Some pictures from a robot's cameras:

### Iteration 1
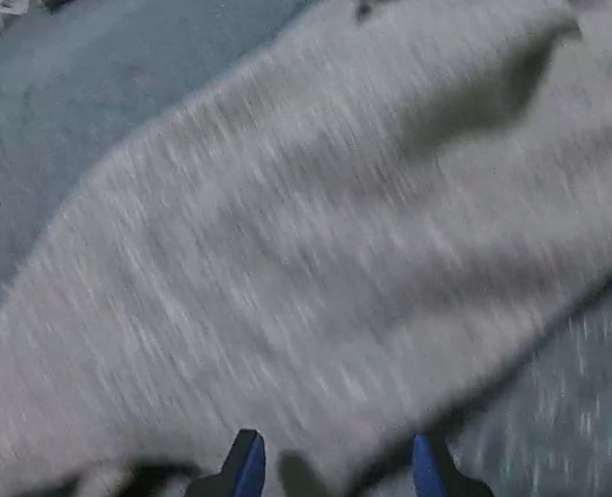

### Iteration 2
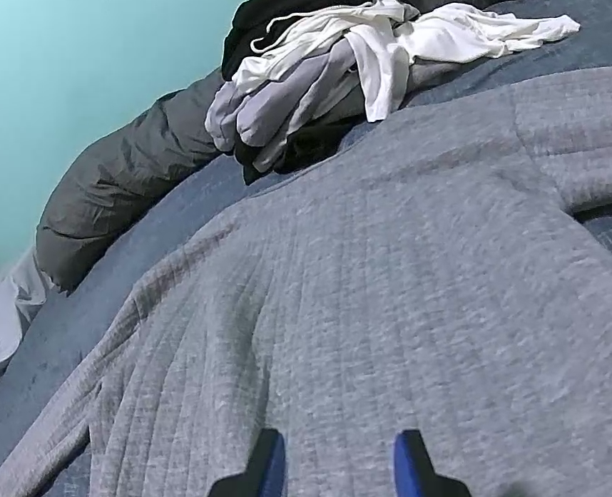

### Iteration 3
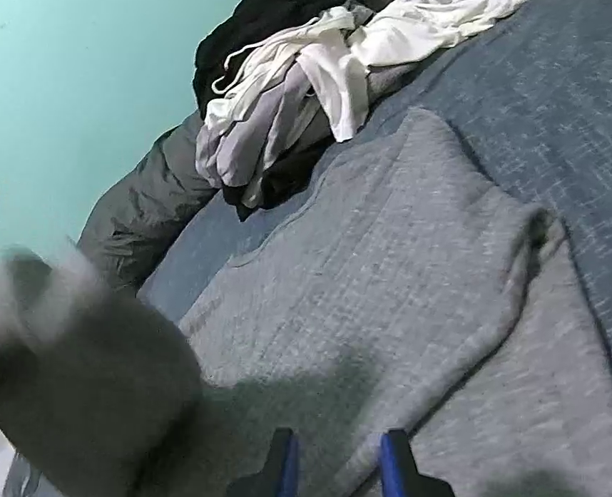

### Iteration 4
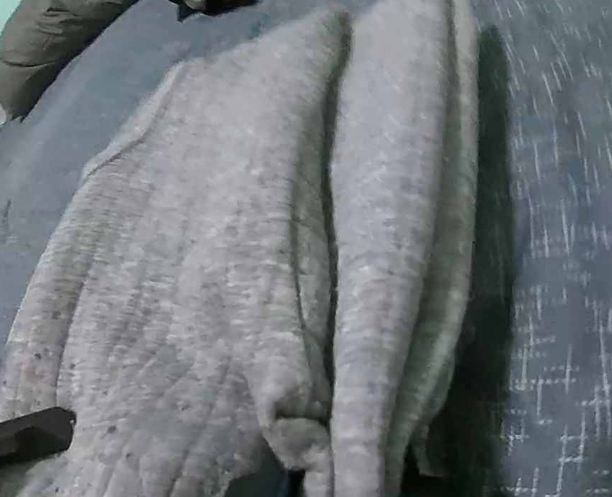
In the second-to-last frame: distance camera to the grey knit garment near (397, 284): 24.6 cm
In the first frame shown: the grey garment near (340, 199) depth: 16.9 cm
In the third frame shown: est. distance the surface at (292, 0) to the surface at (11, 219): 138.2 cm
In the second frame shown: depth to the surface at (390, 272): 26.3 cm
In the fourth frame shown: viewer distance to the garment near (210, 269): 15.2 cm
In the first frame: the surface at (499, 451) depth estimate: 13.8 cm
